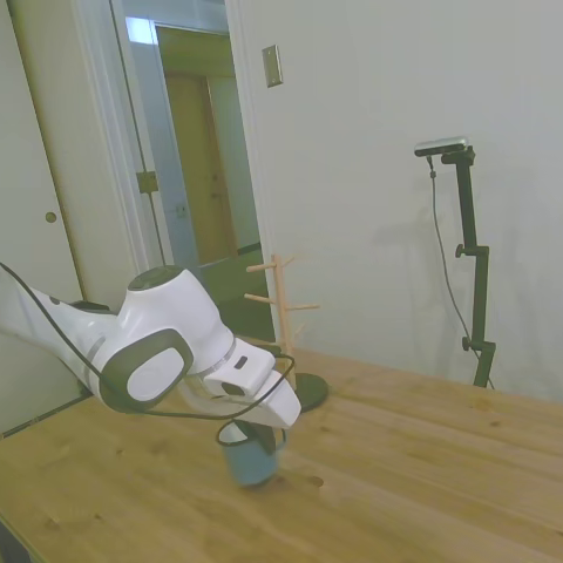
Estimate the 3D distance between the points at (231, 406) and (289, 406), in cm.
9.5
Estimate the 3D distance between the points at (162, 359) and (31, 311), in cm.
16.7
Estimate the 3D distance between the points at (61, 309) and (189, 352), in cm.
17.1
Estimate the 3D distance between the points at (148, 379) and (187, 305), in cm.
9.5
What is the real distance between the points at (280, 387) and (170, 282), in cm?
19.6
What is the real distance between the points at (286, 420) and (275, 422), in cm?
2.6
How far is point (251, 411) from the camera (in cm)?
63.0
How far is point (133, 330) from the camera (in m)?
0.522
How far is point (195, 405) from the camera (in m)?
0.711
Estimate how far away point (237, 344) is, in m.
0.618
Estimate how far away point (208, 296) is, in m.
0.582
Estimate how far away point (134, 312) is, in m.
0.530
